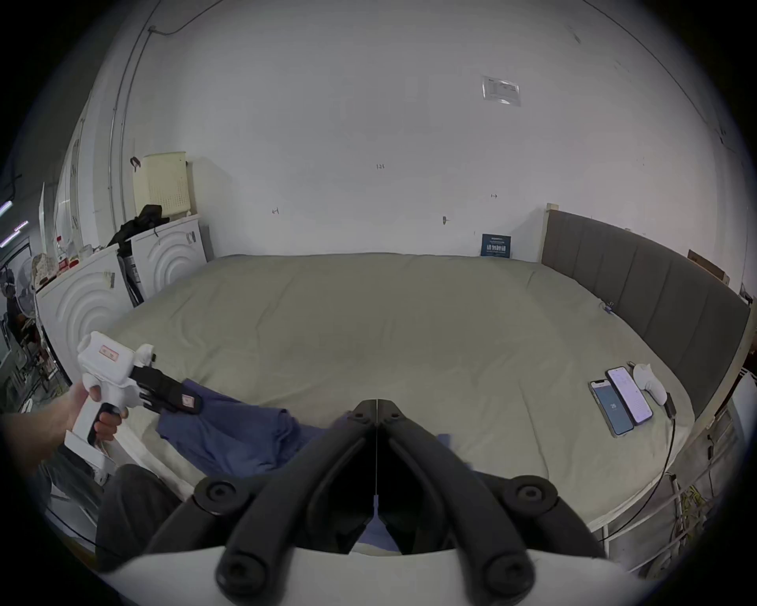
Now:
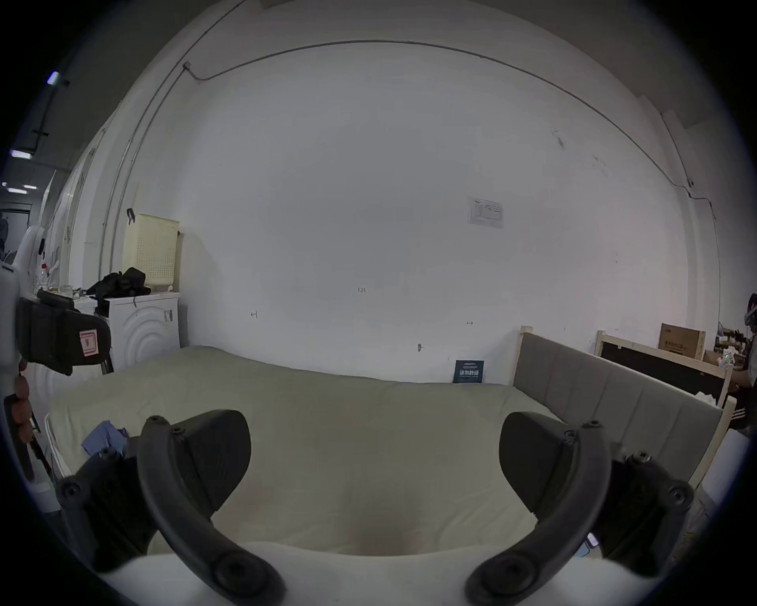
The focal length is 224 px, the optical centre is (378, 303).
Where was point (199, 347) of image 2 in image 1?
[224, 258]
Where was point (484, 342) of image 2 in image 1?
[510, 217]
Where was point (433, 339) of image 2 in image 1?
[457, 211]
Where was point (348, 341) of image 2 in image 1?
[371, 218]
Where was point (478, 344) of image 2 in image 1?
[503, 219]
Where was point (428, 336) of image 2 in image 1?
[452, 209]
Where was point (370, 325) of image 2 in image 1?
[392, 200]
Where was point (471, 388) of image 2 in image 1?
[499, 261]
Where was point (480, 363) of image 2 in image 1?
[507, 239]
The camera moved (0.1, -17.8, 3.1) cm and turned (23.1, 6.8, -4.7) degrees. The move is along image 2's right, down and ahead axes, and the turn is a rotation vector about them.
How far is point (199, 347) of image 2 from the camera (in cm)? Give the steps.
Same point in image 1: (224, 258)
Lens distortion: too large to triangulate
Depth ~ 110.3 cm
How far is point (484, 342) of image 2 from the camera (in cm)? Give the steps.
Same point in image 1: (510, 217)
Lens distortion: too large to triangulate
Depth ~ 117.1 cm
